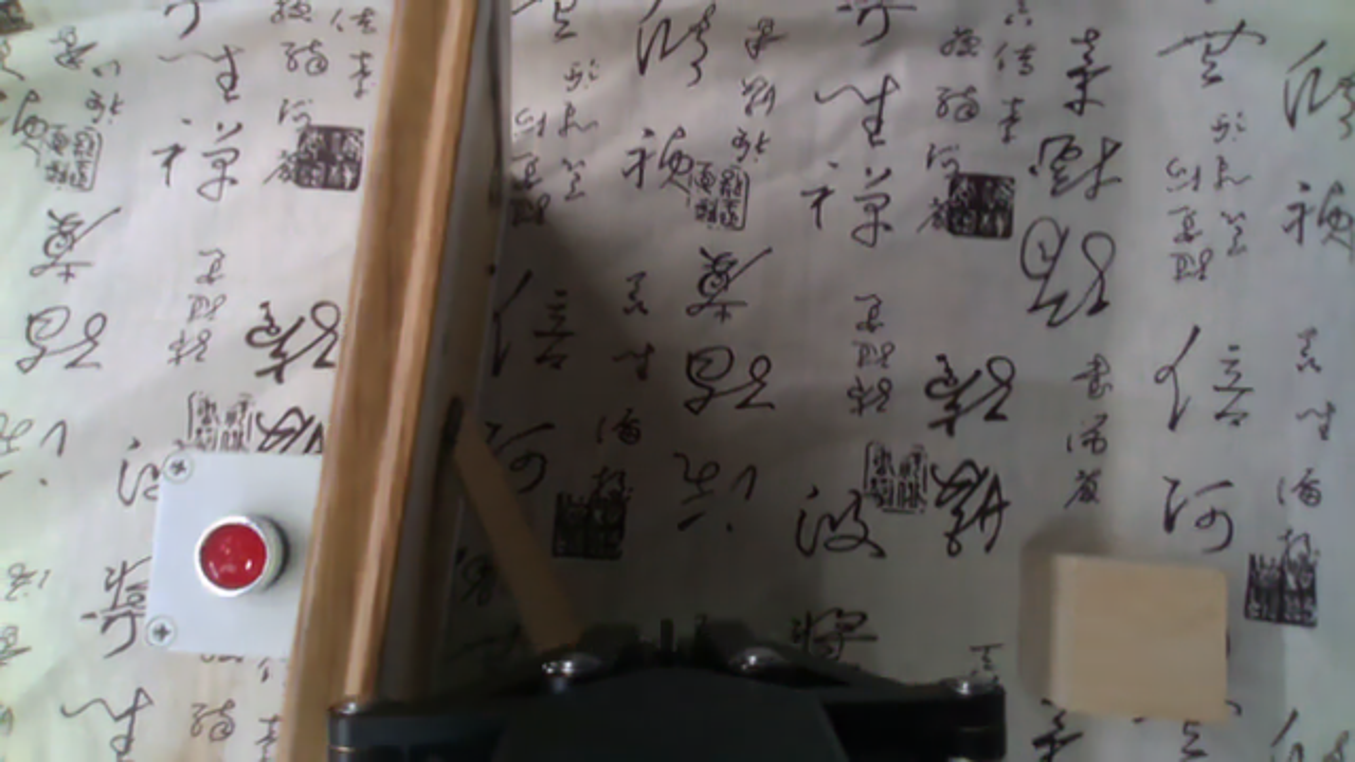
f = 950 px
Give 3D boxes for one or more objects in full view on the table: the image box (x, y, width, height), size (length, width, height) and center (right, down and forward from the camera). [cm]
- wooden block: [1018, 548, 210, 174], [6.3, 5.8, 5.7], [17.7, 10.1, 39.4] cm

